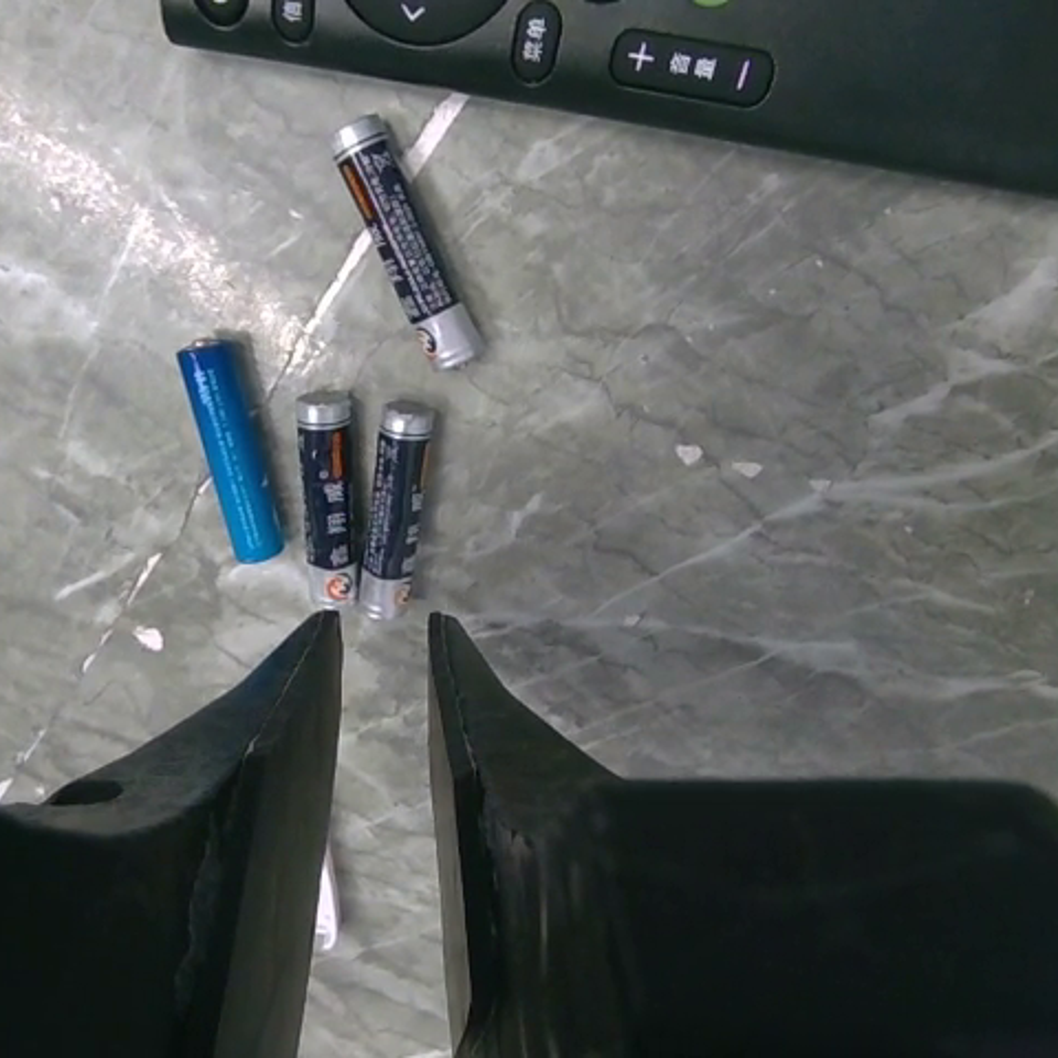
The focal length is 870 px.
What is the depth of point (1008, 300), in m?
0.14
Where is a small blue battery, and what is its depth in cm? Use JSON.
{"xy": [210, 369], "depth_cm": 15.7}
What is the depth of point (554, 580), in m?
0.17
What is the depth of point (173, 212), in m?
0.16
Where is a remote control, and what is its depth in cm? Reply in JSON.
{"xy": [959, 89], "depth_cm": 11.6}
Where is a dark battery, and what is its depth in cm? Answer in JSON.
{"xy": [406, 424], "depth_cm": 15.5}
